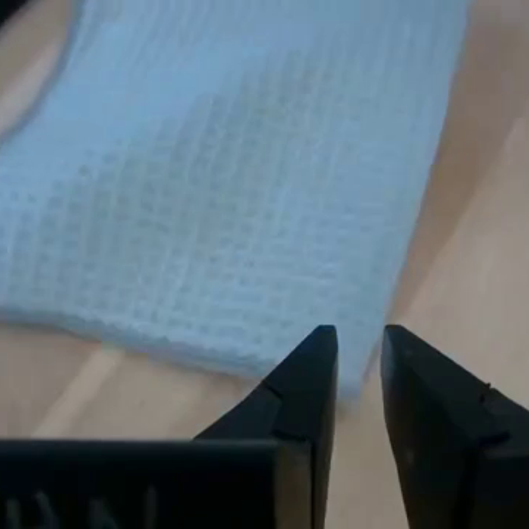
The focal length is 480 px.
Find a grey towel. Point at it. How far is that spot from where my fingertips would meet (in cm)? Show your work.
Where the fingertips would meet: pixel (361, 352), depth: about 11.0 cm
Grey towel: pixel (212, 177), depth: about 19.7 cm
Ahead = object depth - fingertip depth = 19.7 - 11.0 = 8.7 cm
Right of the fingertips: about -5.4 cm
Down from the fingertips: about -5.7 cm
Total distance = sqrt(ahead^2 + right^2 + down^2) = sqrt(8.7^2 + (-5.4)^2 + (-5.7)^2) = 11.7 cm
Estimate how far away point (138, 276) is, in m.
0.188
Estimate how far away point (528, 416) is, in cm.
6.5
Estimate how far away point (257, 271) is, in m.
0.189
